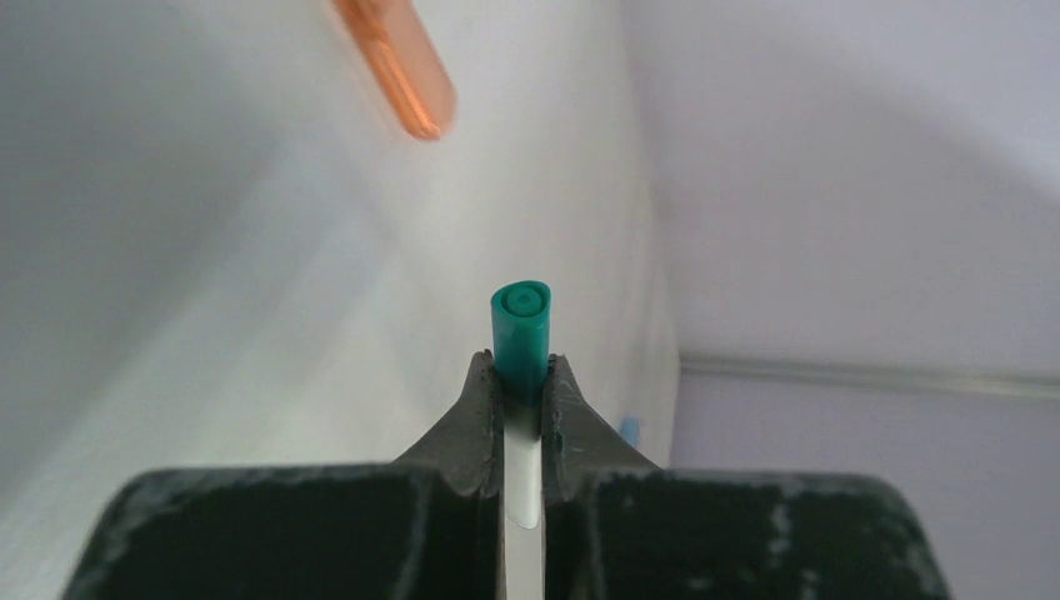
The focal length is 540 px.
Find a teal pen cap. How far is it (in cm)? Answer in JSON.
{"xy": [520, 303], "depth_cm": 11.1}
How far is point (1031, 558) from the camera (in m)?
0.737
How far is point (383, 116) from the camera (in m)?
0.183
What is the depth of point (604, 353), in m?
0.461
